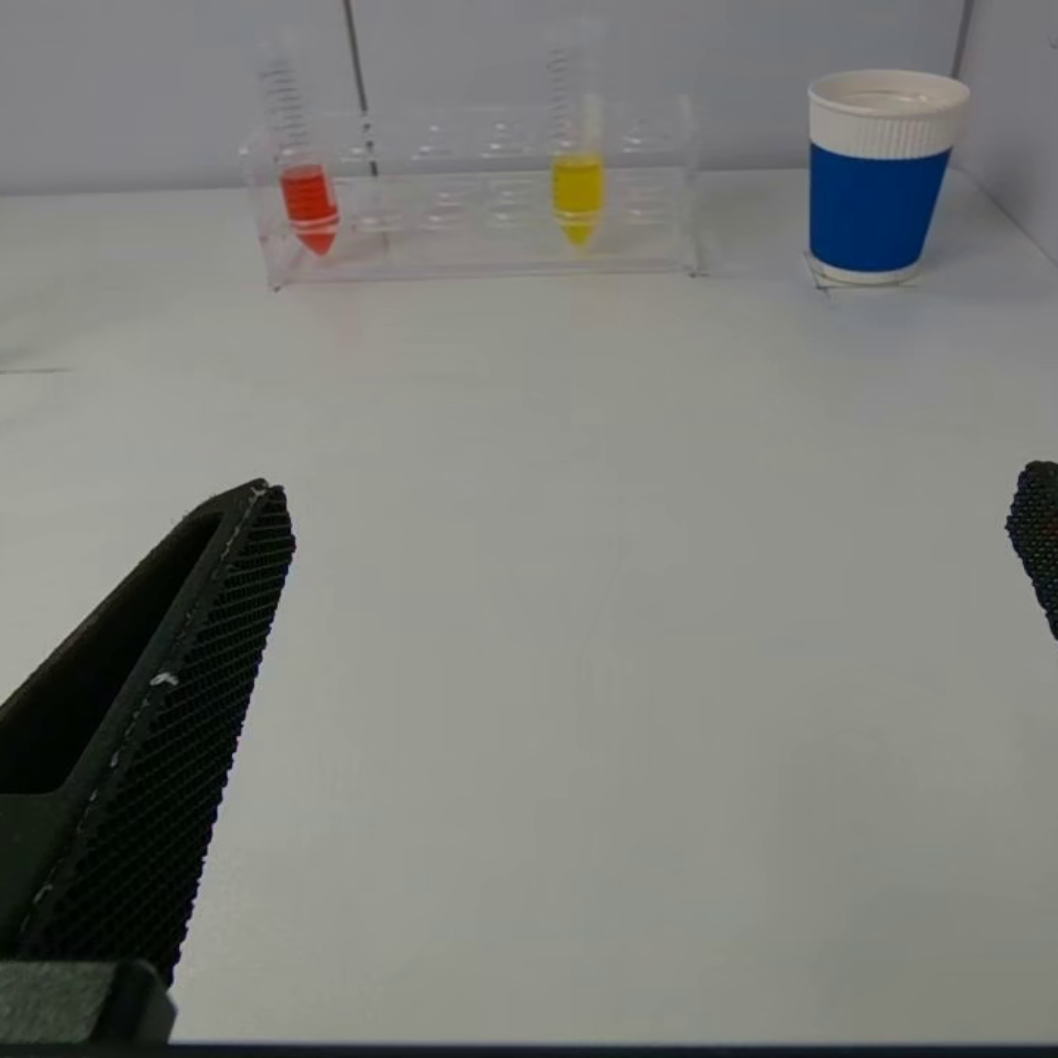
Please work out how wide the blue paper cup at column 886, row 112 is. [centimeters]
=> It's about 6.3 centimeters across.
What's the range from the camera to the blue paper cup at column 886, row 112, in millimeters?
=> About 440 millimeters from the camera.
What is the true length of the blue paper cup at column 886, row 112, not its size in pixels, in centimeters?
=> That's around 10.7 centimeters.
